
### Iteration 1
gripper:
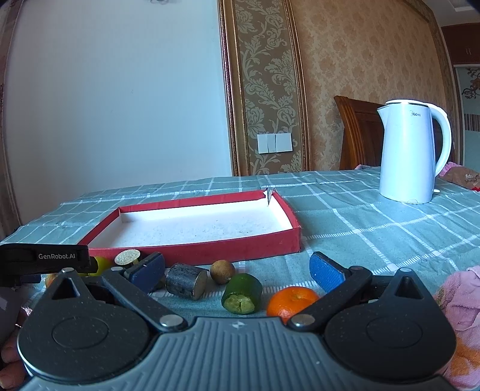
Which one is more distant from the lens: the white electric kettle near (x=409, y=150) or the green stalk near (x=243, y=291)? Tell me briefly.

The white electric kettle sits farther back.


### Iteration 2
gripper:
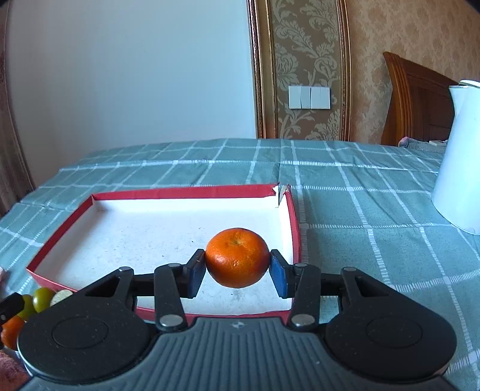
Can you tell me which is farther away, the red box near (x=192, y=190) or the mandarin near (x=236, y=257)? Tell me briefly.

Looks like the red box.

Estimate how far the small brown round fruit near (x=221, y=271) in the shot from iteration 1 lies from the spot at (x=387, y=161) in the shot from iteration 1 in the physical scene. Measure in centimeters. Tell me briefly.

Somewhere around 46 cm.


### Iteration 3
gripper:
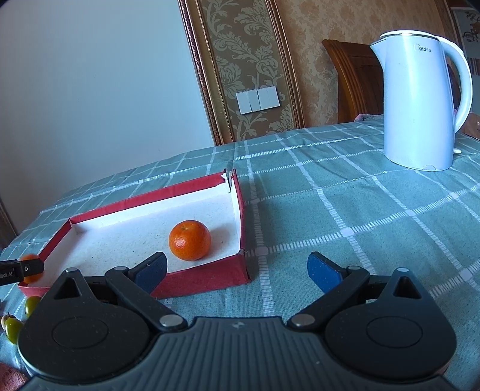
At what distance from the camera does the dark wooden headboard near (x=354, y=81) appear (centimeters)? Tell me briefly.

85 cm from the camera.

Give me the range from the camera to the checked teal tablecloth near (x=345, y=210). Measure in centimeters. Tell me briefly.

24 cm from the camera.

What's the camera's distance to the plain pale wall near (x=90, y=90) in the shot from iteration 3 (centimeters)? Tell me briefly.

Estimated at 71 cm.


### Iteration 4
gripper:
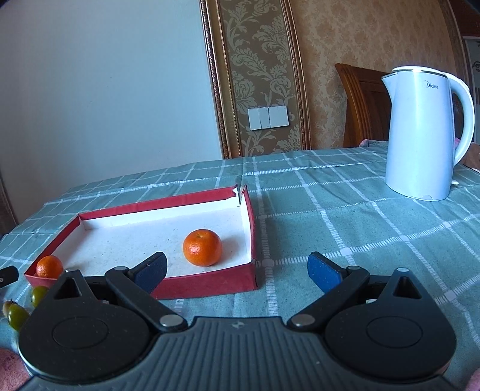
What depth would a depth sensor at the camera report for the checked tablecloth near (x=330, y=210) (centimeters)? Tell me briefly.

It's roughly 32 cm from the lens.

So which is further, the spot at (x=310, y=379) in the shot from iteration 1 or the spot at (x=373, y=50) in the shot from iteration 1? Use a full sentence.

The spot at (x=373, y=50) in the shot from iteration 1 is further.


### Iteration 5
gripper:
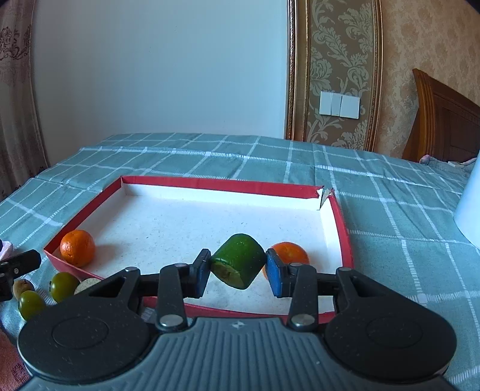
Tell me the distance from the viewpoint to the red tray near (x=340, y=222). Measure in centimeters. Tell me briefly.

I'd estimate 23 cm.

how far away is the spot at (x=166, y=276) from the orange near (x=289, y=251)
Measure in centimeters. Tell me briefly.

Estimated: 14 cm.

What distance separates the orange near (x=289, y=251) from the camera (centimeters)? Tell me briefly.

I'd estimate 19 cm.


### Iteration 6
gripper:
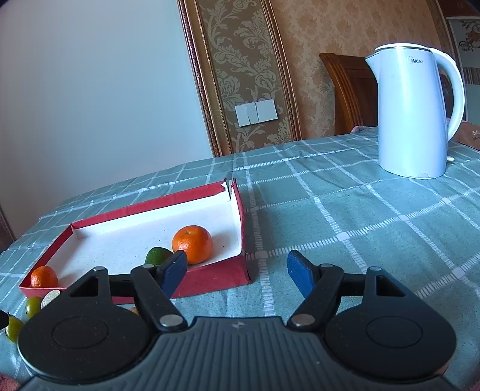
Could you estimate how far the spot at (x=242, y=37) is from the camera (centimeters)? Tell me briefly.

I'd estimate 76 cm.

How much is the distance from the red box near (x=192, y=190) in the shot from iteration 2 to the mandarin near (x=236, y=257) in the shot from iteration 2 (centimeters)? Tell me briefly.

It comes to 22 cm.

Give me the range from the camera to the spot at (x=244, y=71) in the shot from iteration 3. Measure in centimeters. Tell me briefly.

About 79 cm.

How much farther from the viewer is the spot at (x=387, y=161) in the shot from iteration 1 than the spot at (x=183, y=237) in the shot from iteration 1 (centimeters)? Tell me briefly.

The gap is 9 cm.

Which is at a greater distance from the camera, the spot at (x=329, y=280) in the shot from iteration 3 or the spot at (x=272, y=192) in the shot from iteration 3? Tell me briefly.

That's the spot at (x=272, y=192) in the shot from iteration 3.

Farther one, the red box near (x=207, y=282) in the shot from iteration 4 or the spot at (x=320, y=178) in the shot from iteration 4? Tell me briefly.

Probably the spot at (x=320, y=178) in the shot from iteration 4.

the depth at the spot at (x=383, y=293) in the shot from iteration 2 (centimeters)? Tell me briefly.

Around 6 cm.

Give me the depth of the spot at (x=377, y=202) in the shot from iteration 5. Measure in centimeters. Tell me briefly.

Close to 33 cm.

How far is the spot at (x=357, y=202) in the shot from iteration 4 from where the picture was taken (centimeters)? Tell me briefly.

Somewhere near 33 cm.

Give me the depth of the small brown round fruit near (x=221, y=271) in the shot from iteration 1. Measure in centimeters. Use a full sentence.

The small brown round fruit near (x=221, y=271) in the shot from iteration 1 sits about 23 cm away.

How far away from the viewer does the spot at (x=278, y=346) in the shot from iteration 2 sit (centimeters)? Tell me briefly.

Around 5 cm.

